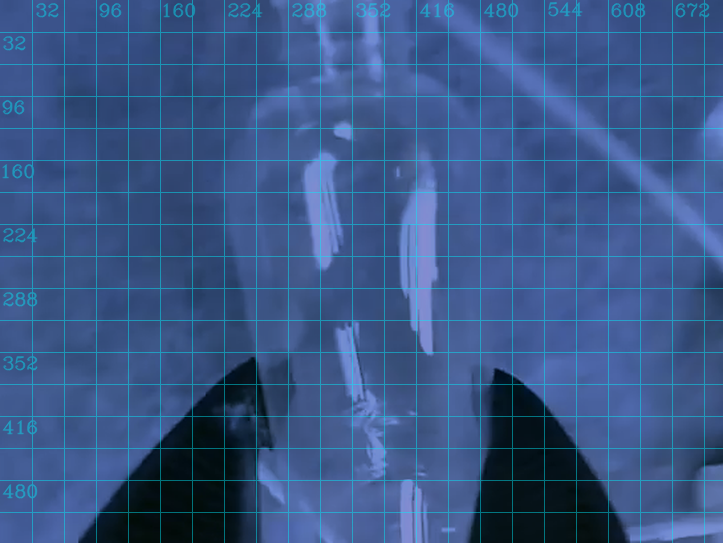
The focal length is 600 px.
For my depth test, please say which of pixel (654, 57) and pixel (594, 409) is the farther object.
pixel (594, 409)
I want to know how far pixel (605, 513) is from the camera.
0.083 meters
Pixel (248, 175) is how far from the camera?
0.107 meters
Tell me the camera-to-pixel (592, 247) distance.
0.116 meters
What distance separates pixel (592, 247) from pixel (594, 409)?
0.038 meters
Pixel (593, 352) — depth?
0.124 meters
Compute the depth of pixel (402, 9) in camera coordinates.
0.100 meters
